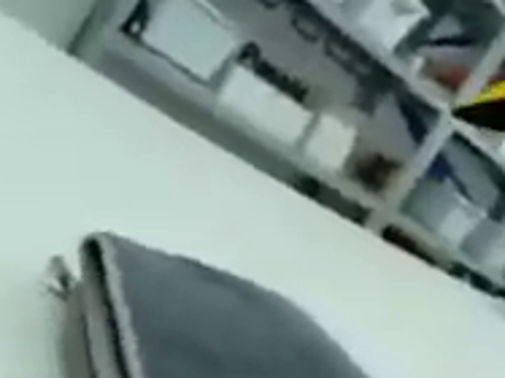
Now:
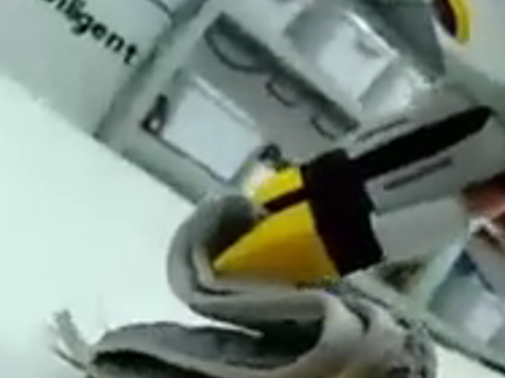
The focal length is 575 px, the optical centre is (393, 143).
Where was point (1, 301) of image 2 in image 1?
out of view
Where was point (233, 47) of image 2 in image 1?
out of view
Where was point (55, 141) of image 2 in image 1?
[37, 67]
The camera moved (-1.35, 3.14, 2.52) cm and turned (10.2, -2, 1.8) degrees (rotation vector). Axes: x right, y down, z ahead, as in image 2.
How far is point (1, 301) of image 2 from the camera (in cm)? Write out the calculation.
In image 1: out of view, so can't triangulate
Estimated depth ≈ 21.3 cm
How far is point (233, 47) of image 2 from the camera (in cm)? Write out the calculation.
In image 1: out of view, so can't triangulate
Estimated depth ≈ 255.1 cm
